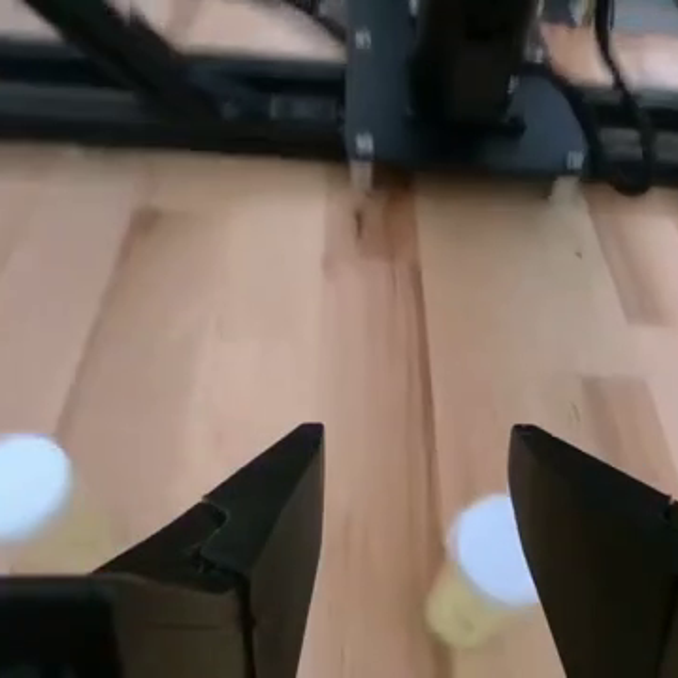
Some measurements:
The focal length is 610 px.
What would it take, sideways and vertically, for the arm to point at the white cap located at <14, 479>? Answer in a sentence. I'd say 4 inches to the left and 1 inch down.
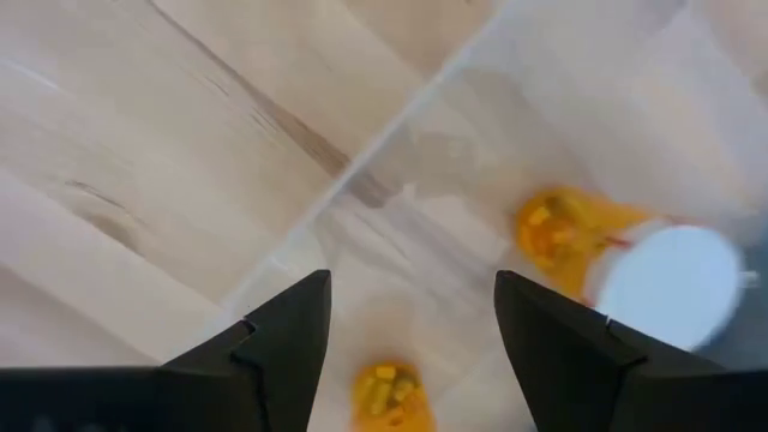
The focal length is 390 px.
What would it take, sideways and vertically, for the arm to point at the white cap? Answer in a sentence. I'd say 3 inches to the right and 0 inches down.
